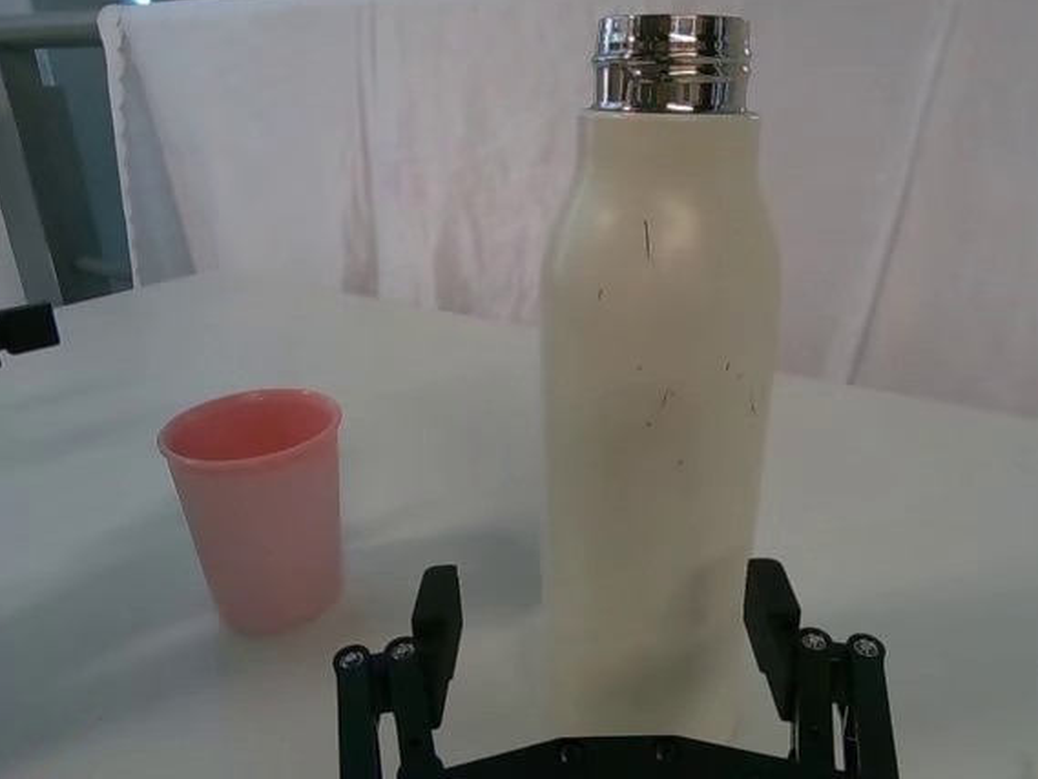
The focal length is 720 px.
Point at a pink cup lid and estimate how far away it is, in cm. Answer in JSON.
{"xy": [261, 502], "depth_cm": 26.4}
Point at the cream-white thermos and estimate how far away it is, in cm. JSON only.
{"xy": [663, 378], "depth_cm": 17.7}
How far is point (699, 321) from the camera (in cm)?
17.4
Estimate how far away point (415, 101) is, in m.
0.709
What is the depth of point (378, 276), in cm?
80.2
